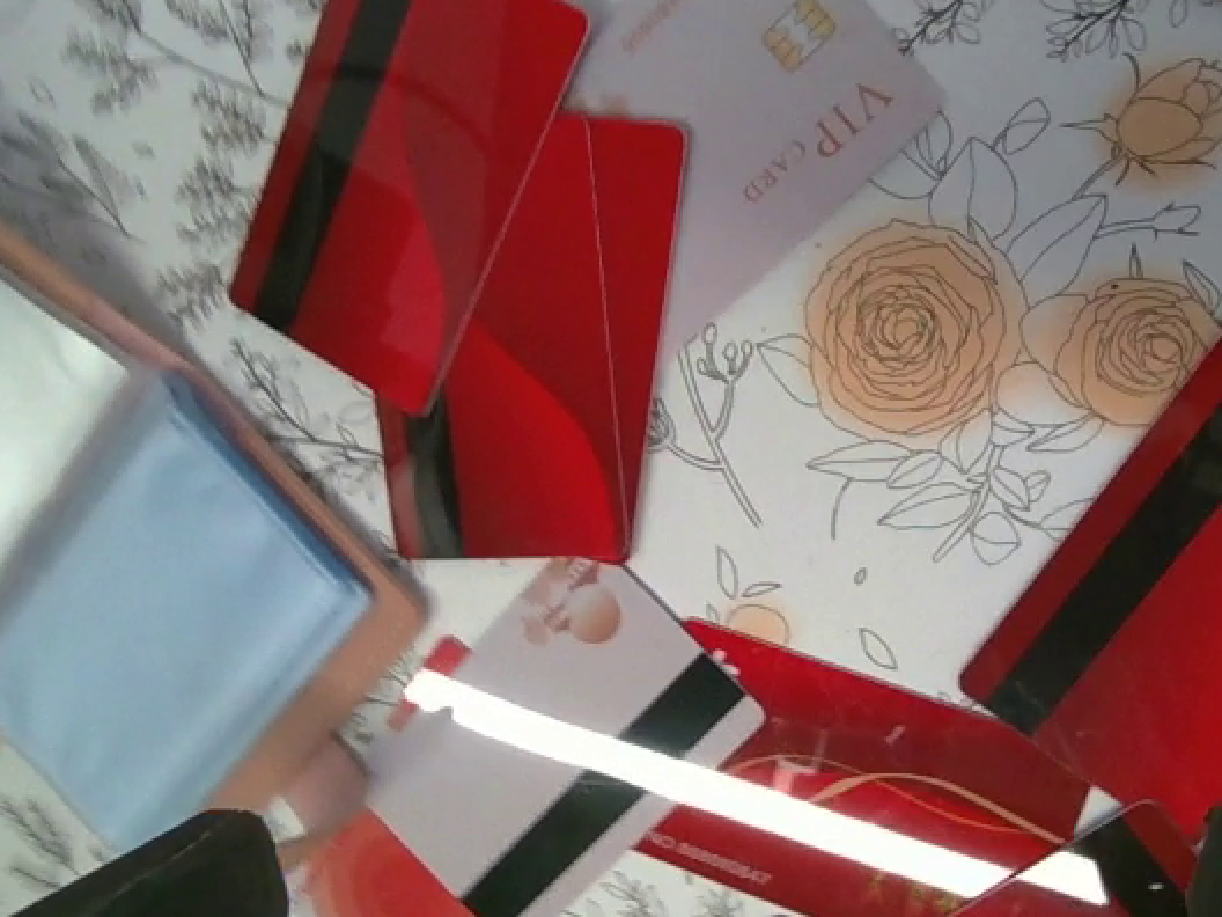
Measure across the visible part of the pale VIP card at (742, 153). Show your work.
Physical size ≈ 5.5 cm
Opposite edges: (613, 17), (814, 229)
Apparent size = sqrt((814 - 613)^2 + (229 - 17)^2) = 292 px
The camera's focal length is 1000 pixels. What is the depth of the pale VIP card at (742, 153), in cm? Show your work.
Distance = focal length * physical size / apparent size = 1000 * 5.5 / 292 = 18.8 cm
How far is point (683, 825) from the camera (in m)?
0.210
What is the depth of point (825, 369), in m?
0.188
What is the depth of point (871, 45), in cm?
17.6
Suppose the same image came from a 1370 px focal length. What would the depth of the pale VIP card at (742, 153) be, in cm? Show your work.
Distance = focal length * physical size / apparent size = 1370 * 5.5 / 292 = 25.8 cm
